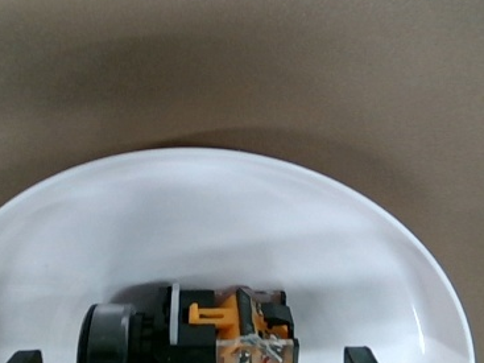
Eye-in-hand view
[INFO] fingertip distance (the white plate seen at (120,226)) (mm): 48
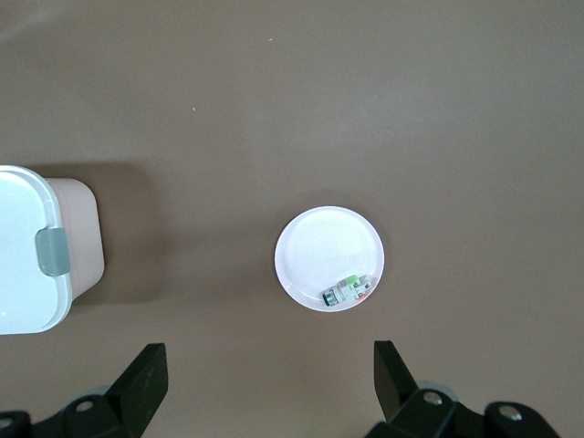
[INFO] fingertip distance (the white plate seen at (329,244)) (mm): 448
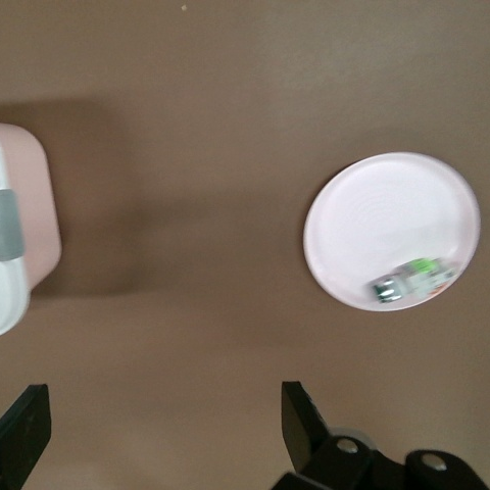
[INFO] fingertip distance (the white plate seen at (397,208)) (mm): 389
